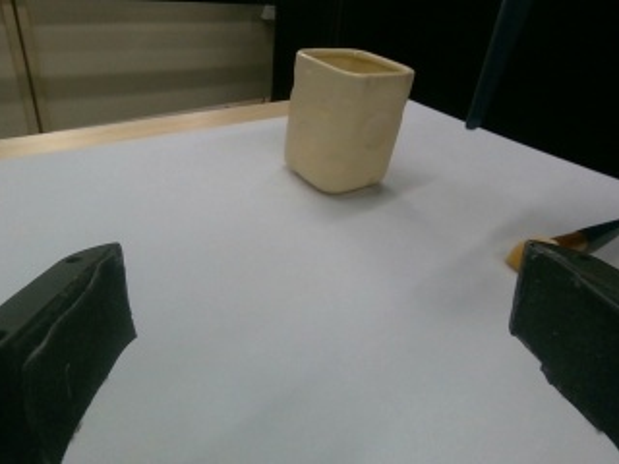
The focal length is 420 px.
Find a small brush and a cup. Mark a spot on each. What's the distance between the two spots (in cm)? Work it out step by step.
Small brush: pixel (579, 236), depth ≈ 34.1 cm
Cup: pixel (347, 120), depth ≈ 33.4 cm
Offset in the image plane ≈ 21.3 cm
Depth offset = 34.1 − 33.4 = 0.7 cm
Distance = √(offset in the image plane² + depth offset²) = √(21.3² + 0.7²) = 21.3 cm
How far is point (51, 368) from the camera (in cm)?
6.5
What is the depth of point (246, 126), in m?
0.49
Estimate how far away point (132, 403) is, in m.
0.19
